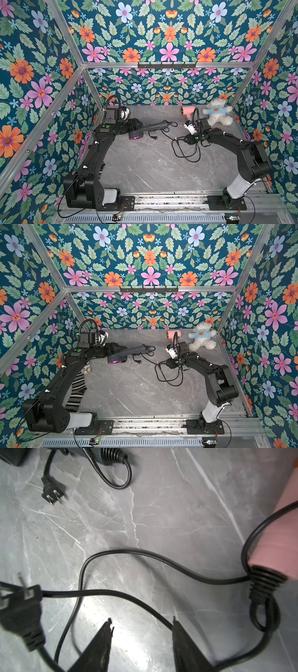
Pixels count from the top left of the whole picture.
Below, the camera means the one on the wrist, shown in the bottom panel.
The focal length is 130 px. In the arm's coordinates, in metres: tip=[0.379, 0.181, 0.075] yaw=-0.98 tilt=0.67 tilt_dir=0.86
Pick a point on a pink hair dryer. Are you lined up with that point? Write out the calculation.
Pink hair dryer: pixel (286, 541)
Spot straight below the gripper: (147, 611)
Offset right in the picture ≈ 0.120 m
Offset up in the picture ≈ 0.064 m
Picture right, in the arm's axes = (cos(yaw), sin(yaw)) = (cos(-0.98), sin(-0.98)) = (0.557, -0.830)
Picture up, in the arm's axes = (-sin(yaw), cos(yaw)) = (0.830, 0.557)
Move = offset right * picture right + offset up * picture up = 0.120 * (0.557, -0.830) + 0.064 * (0.830, 0.557) = (0.120, -0.064) m
Goal = tip + move = (0.379, 0.181) + (0.120, -0.064) = (0.499, 0.117) m
Length of the move = sqrt(0.120^2 + (-0.064)^2) = 0.136 m
Lined up (within 0.02 m)? 0.136 >= 0.02, so no
